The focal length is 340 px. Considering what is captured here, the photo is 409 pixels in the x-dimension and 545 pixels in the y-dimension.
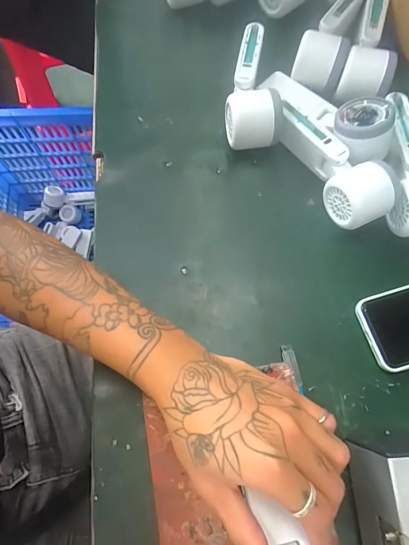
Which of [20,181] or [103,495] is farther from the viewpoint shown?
[20,181]

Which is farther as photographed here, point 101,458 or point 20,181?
point 20,181

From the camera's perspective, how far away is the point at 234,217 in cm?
38.6

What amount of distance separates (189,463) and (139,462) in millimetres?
96

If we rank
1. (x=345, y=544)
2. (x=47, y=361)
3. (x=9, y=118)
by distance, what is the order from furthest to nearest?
(x=9, y=118), (x=47, y=361), (x=345, y=544)

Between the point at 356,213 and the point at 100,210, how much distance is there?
26.7 centimetres

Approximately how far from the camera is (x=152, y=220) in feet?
1.235

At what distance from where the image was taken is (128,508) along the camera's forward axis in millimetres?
293

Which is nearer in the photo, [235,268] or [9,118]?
[235,268]

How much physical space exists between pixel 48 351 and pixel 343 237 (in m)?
0.409

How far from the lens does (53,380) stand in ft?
1.528

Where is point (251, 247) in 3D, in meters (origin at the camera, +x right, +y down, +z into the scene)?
(0.052, -0.028, 0.379)

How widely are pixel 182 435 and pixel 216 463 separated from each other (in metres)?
0.029

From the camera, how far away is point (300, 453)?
214 millimetres

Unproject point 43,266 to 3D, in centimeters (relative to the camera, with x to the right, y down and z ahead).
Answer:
(-13.0, -0.5, 27.7)

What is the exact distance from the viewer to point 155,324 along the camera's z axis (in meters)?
0.269

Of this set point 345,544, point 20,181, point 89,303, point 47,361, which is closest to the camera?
point 89,303

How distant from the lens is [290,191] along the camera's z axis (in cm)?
39.2

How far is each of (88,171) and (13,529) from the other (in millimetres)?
913

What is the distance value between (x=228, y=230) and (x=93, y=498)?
11.16 inches

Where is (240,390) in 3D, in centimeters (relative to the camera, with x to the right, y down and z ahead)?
(2.5, 8.2, 23.7)

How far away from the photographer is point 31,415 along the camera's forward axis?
418mm

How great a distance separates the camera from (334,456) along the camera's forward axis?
23.1 centimetres
